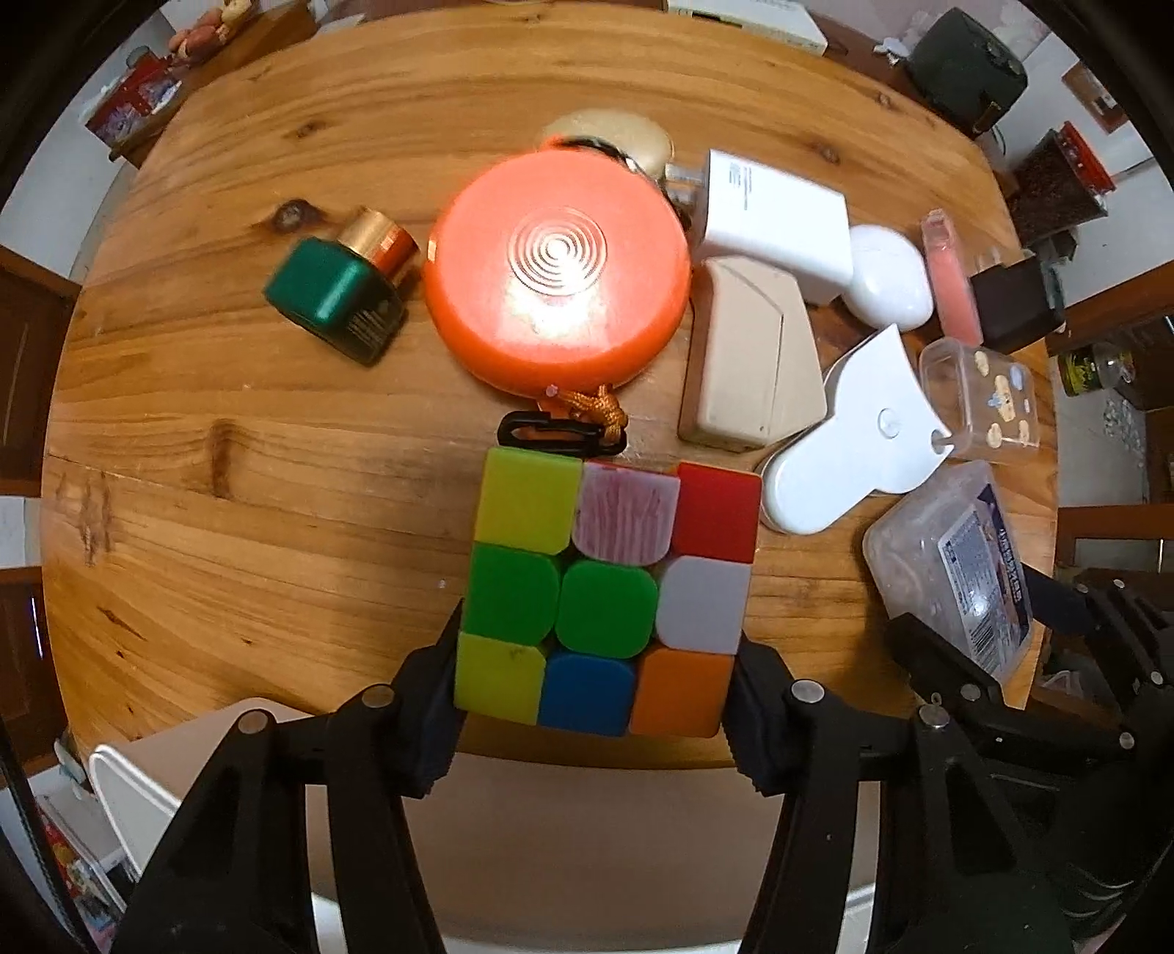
- If the picture were rotated 90 degrees to the right, would the green-capped bottle located at (334, 294) sit below or above the puzzle cube located at (606, 595)?
= above
- To have a horizontal scan of the image reach the puzzle cube located at (606, 595) before the green-capped bottle located at (334, 294), should it begin at the right or left edge?
= right
- Moving your eyes downward from the top of the picture, which do you hit first: the green-capped bottle located at (334, 294) or the puzzle cube located at (606, 595)?
= the green-capped bottle
- Which has less clearance from the photo's top edge, the green-capped bottle located at (334, 294) or the puzzle cube located at (606, 595)?
= the green-capped bottle
